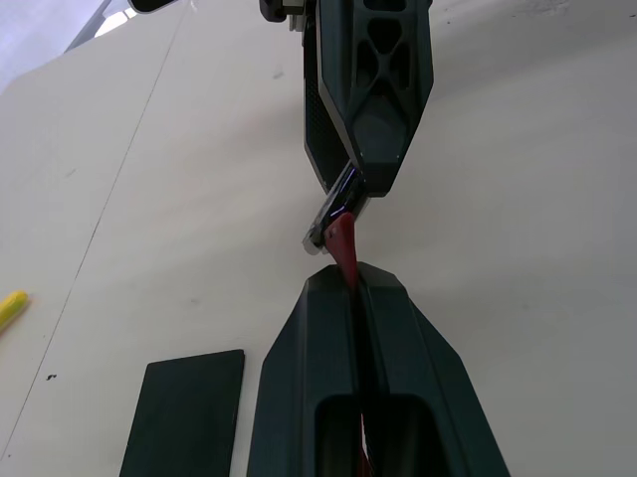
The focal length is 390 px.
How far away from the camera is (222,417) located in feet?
0.511

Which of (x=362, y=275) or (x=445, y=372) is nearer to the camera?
(x=445, y=372)

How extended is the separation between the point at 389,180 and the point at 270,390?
5.3 cm

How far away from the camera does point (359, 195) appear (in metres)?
0.100

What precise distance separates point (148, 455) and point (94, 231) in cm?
18.3

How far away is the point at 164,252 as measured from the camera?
0.771 feet

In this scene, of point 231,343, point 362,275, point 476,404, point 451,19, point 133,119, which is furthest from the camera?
point 133,119

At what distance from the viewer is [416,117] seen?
0.093 metres

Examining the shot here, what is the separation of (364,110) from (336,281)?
0.130 feet

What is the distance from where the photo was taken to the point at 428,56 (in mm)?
94

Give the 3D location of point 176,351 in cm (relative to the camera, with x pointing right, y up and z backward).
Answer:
(-6.9, -5.4, -18.9)

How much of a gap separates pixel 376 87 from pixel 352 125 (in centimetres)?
1.0

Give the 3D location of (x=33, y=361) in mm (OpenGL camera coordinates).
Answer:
(-169, -72, -230)

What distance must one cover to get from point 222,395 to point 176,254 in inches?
3.85

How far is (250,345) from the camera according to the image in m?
0.174

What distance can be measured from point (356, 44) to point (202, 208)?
17.5cm

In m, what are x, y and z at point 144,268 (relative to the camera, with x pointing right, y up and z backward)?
(-0.105, -0.018, -0.236)

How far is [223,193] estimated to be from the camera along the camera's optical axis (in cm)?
24.1

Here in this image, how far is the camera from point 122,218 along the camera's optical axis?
0.904 feet

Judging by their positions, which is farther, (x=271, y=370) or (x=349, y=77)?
(x=349, y=77)

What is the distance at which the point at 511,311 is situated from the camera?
0.444ft

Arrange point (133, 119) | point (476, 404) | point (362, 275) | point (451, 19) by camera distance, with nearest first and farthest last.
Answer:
point (476, 404) < point (362, 275) < point (451, 19) < point (133, 119)

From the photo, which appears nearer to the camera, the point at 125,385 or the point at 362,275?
the point at 362,275
